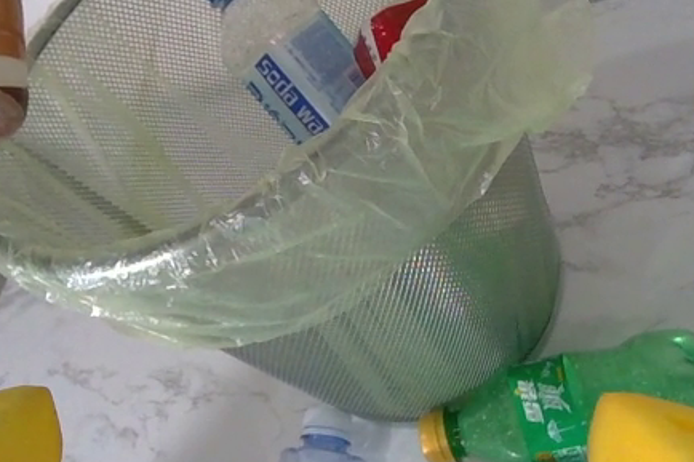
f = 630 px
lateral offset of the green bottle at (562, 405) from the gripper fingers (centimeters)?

Right: 12.3 cm

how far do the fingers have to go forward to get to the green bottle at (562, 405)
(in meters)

0.180 m

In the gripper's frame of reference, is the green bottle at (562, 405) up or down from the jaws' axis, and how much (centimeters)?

Down: 17.0 cm

